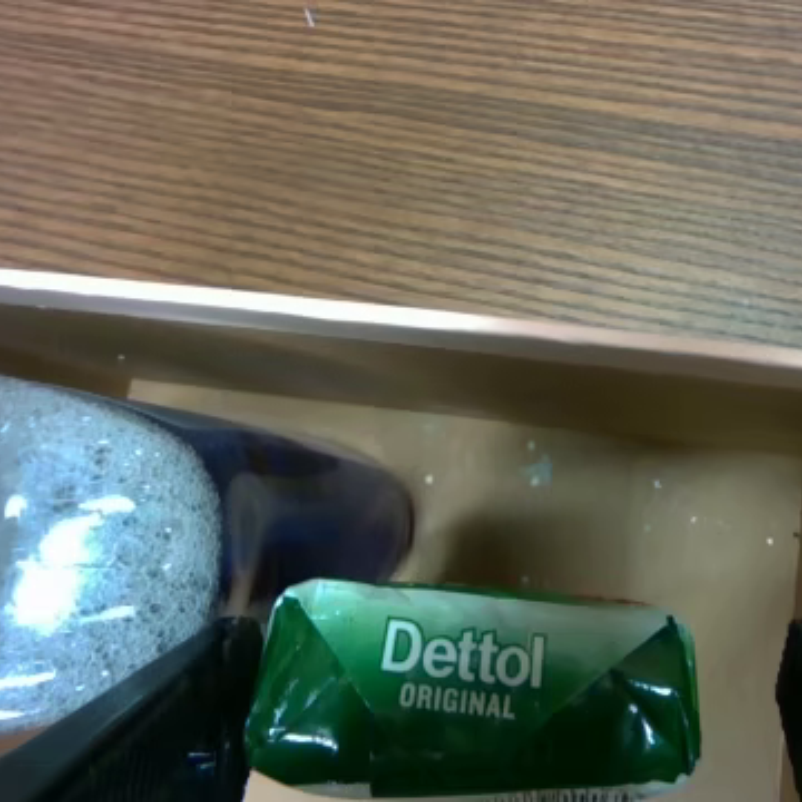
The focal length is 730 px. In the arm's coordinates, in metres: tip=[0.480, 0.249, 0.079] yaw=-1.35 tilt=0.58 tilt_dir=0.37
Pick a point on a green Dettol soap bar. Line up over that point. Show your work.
Green Dettol soap bar: pixel (444, 691)
Going straight down, the gripper lands at: (508, 663)
Error right in the image: about -0.005 m
Error up in the image: about 0.000 m
Image right, in the arm's axes = (cos(yaw), sin(yaw)) = (cos(-1.35), sin(-1.35)) = (0.219, -0.976)
Image up, in the arm's axes = (-sin(yaw), cos(yaw)) = (0.976, 0.219)
Move = error right * image right + error up * image up = -0.005 * (0.219, -0.976) + 0.000 * (0.976, 0.219) = (-0.001, 0.005) m
Target = tip + move = (0.480, 0.249) + (-0.001, 0.005) = (0.479, 0.254) m
Length of the move = sqrt((-0.001)^2 + 0.005^2) = 0.005 m
Lined up before moving (within 0.02 m)? 0.005 < 0.02, so yes
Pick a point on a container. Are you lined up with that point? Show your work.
Container: pixel (747, 486)
Going straight down, the gripper lands at: (508, 663)
Error right in the image: about 0.051 m
Error up in the image: about 0.025 m
Image right, in the arm's axes = (cos(yaw), sin(yaw)) = (cos(-1.35), sin(-1.35)) = (0.219, -0.976)
Image up, in the arm's axes = (-sin(yaw), cos(yaw)) = (0.976, 0.219)
Move = error right * image right + error up * image up = 0.051 * (0.219, -0.976) + 0.025 * (0.976, 0.219) = (0.036, -0.044) m
Target = tip + move = (0.480, 0.249) + (0.036, -0.044) = (0.516, 0.205) m
Length of the move = sqrt(0.036^2 + (-0.044)^2) = 0.057 m
Lined up (within 0.02 m)? 0.057 >= 0.02, so no
